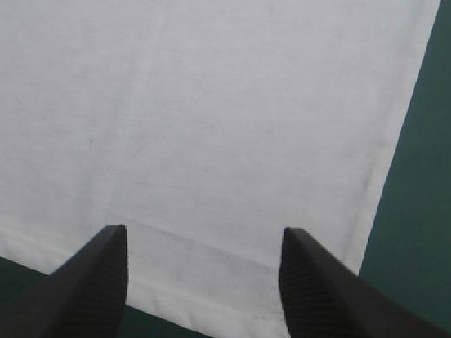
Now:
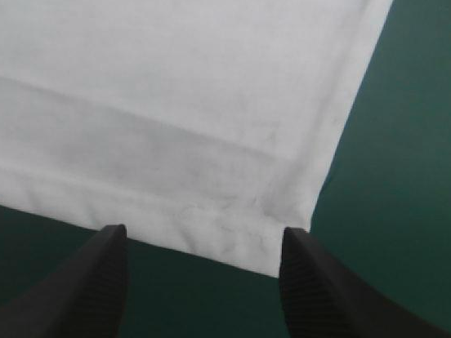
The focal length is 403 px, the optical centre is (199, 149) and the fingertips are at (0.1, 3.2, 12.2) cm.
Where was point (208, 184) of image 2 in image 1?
[269, 302]
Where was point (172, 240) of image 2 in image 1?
out of view
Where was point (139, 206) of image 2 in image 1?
[222, 315]
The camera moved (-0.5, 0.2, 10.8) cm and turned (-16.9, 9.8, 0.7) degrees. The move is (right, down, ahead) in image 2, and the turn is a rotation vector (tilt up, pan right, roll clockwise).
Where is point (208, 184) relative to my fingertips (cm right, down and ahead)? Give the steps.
In image 1: (269, 302)
Lens distortion: small, but the point shifts too little to triangulate reliably
Depth by eye ≈ 17.1 cm
Right of the camera = (x - centre x) · depth / focal length = (208 - 199) · 17.1 / 403 = 0.4 cm
Down from the camera = (y - centre y) · depth / focal length = (184 - 149) · 17.1 / 403 = 1.5 cm
From the fingertips = (right, down, depth) - fingertips = (0.4, 1.5, 17.1) - (0.1, 3.2, 12.2) = (0.3, -1.7, 4.9) cm
Would closing now pinch that exact spot? no
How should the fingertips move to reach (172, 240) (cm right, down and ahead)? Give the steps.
In image 1: out of view, so can't triangulate
Depth by eye ≈ 17.8 cm
Right of the camera = (x - centre x) · depth / focal length = (172 - 199) · 17.8 / 403 = -1.2 cm
Down from the camera = (y - centre y) · depth / focal length = (240 - 149) · 17.8 / 403 = 4.0 cm
From the fingertips = (right, down, depth) - fingertips = (-1.2, 4.0, 17.8) - (0.1, 3.2, 12.2) = (-1.3, 0.8, 5.6) cm
Would closing now pinch that exact spot? no
